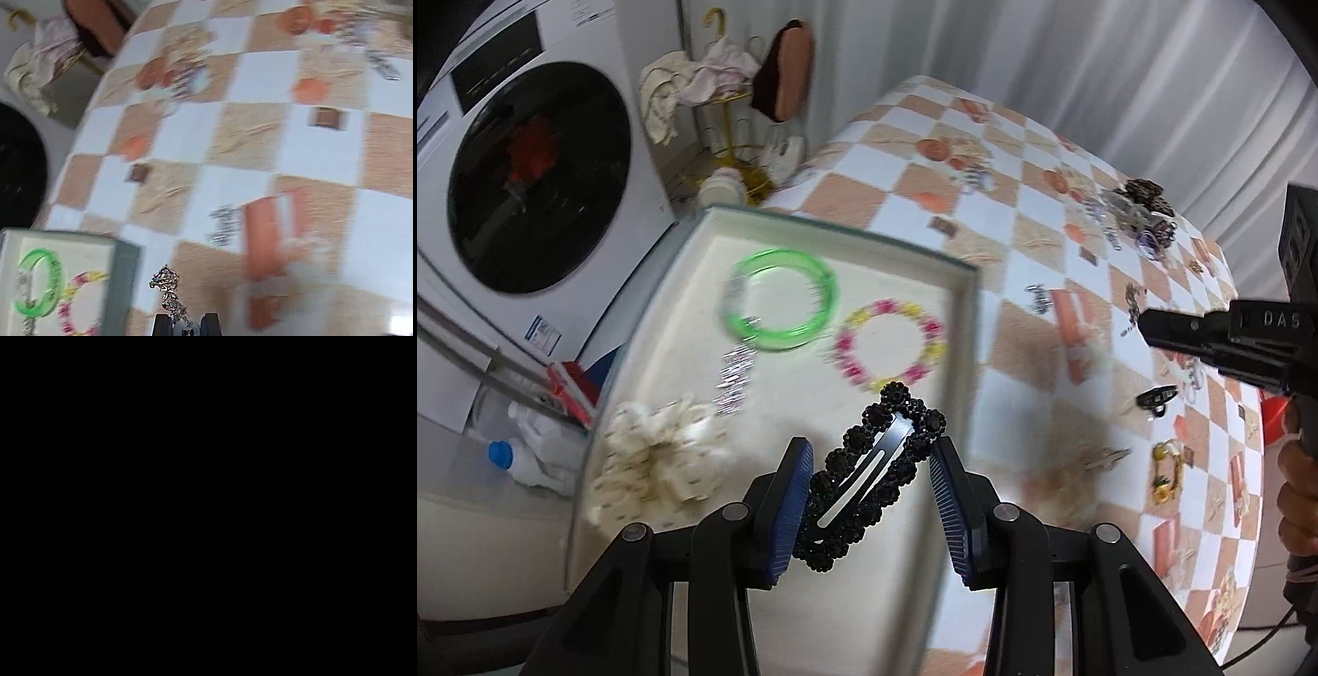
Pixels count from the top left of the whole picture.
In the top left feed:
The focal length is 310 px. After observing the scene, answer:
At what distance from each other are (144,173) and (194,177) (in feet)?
0.190

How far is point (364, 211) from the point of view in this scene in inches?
7.47

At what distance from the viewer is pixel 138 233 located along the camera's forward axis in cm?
26.7

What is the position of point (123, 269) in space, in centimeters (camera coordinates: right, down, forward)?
(-6.8, 8.1, 23.4)

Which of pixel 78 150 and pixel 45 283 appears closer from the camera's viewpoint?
pixel 45 283

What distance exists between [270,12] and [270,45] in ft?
0.202

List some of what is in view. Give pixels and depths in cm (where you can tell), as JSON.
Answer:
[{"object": "checkered worktop", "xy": [292, 79], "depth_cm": 26.5}, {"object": "silver earring", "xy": [170, 288]}]

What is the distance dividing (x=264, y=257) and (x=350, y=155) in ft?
0.324

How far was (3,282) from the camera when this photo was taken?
12.27 inches

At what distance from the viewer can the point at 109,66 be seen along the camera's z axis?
41.8 centimetres

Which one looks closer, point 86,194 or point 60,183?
point 86,194

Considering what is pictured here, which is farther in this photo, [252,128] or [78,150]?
[78,150]

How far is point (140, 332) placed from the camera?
0.732ft

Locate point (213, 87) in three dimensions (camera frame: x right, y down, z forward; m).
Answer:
(0.007, -0.081, 0.303)

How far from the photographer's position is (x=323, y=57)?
10.26 inches

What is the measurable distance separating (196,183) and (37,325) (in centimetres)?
23.6

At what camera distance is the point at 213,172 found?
0.847ft

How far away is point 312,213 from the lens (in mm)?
206
